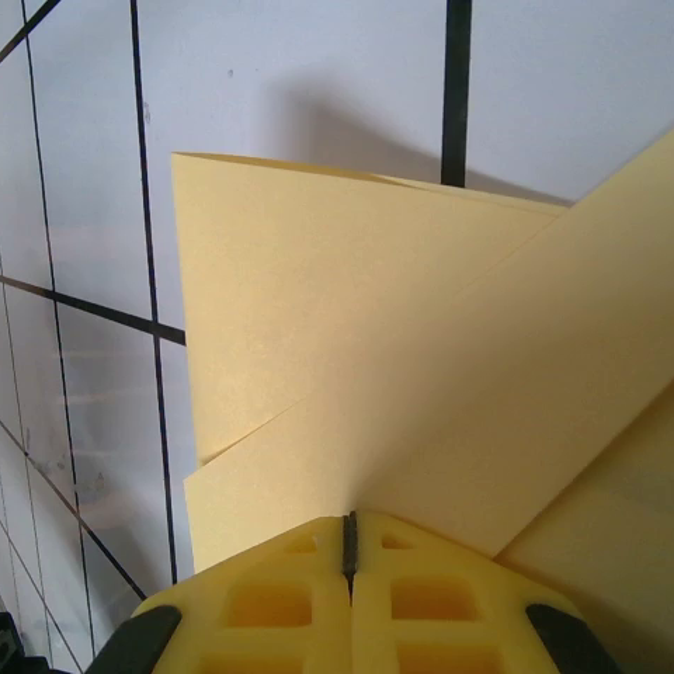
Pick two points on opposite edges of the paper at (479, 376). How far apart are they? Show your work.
Physical size ≈ 4.8 cm
Edge pixels: (470, 200), (489, 552)
Size in pixels = sqrt((489 - 470)^2 + (552 - 200)^2) = 353 px
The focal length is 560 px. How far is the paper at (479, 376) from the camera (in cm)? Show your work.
Depth = focal length * physical size / size in pixels = 560 * 4.8 / 353 = 7.6 cm
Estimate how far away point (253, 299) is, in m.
0.107
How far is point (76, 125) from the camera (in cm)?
17.9
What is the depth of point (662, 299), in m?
0.056
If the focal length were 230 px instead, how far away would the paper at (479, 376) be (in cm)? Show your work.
Depth = focal length * physical size / size in pixels = 230 * 4.8 / 353 = 3.1 cm
